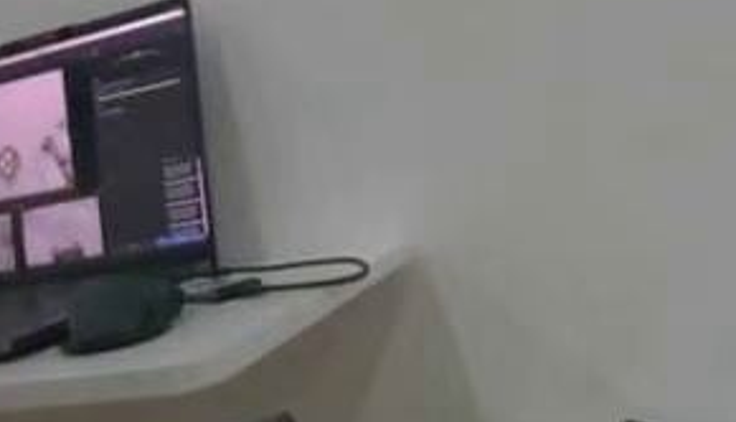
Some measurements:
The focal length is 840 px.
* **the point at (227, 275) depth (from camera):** 27 inches
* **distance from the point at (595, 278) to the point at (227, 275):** 12 inches
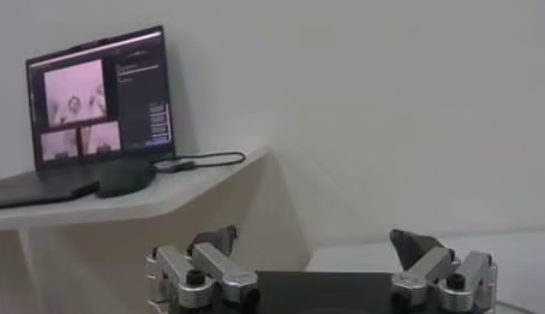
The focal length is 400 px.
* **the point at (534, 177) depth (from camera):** 24 inches
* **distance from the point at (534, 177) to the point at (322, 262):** 15 inches
